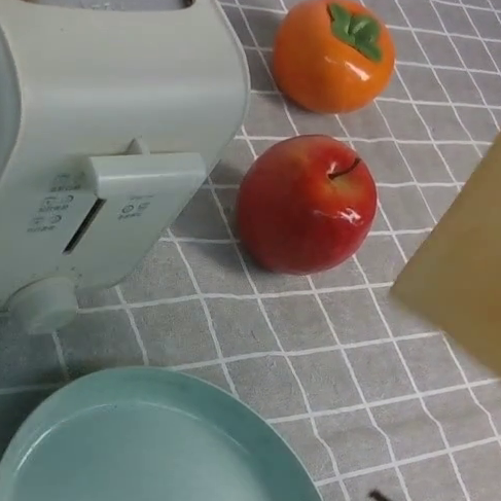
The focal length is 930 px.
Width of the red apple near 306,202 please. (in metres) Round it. 0.08 m
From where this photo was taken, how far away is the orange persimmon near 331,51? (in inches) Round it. 24 in
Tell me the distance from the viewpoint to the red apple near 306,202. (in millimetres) 515 mm
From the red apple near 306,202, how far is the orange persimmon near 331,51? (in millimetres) 155 mm
